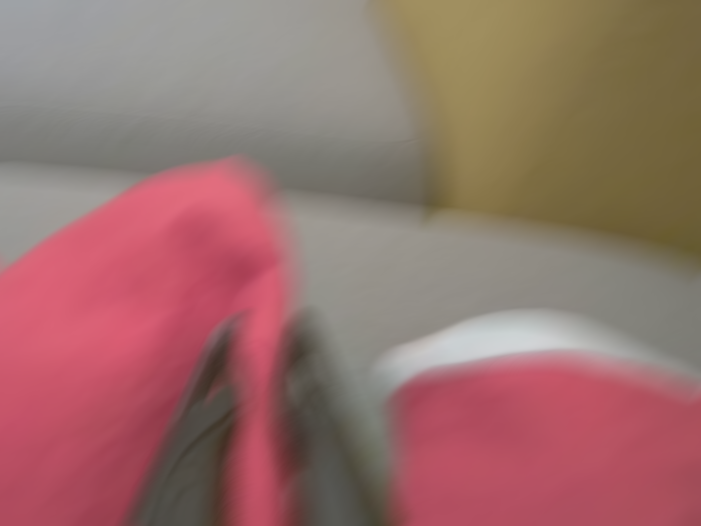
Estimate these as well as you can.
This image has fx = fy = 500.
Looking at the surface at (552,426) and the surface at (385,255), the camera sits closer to the surface at (552,426).
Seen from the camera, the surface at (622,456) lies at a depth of 15 cm.
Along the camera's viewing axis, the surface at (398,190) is 46 cm out.
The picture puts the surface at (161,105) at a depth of 39 cm.
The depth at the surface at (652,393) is 17 cm.
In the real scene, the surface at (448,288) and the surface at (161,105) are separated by 28 cm, point to point.
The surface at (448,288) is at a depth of 27 cm.
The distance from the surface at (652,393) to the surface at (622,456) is 3 cm.
